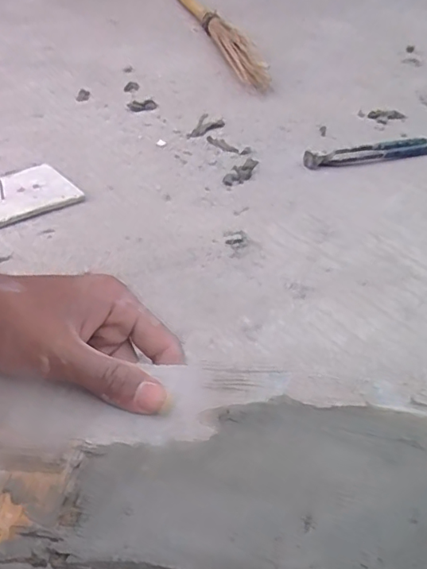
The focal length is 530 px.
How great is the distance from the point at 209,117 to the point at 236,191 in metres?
0.26

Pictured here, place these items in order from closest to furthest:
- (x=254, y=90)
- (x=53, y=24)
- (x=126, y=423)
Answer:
(x=126, y=423) < (x=254, y=90) < (x=53, y=24)

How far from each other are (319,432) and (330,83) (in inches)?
40.33

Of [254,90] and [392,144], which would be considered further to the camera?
[254,90]

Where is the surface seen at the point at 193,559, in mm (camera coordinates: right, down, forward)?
(-9, 124, 232)

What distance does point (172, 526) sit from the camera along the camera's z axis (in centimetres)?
24.0

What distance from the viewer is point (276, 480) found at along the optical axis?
0.856 feet

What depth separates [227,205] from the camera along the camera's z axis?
740 mm

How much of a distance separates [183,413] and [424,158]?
2.475 feet

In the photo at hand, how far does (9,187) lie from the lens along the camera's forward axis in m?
0.73

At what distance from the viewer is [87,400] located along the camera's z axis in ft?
0.90

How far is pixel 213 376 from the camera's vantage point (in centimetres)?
29.3

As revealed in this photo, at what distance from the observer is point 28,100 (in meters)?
1.03

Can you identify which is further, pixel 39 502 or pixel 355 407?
pixel 355 407

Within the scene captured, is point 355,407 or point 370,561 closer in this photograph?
point 370,561

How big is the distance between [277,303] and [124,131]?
484 mm

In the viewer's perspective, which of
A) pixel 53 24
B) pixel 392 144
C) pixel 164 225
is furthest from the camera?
pixel 53 24

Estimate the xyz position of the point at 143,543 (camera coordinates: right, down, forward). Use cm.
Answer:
(-3.2, 11.9, 23.4)

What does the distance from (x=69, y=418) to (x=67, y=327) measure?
47 millimetres

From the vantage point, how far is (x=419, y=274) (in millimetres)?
641

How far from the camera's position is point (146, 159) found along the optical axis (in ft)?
2.79

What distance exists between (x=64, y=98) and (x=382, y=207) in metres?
0.63

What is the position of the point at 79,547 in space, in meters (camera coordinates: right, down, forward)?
(-0.060, 0.118, 0.228)
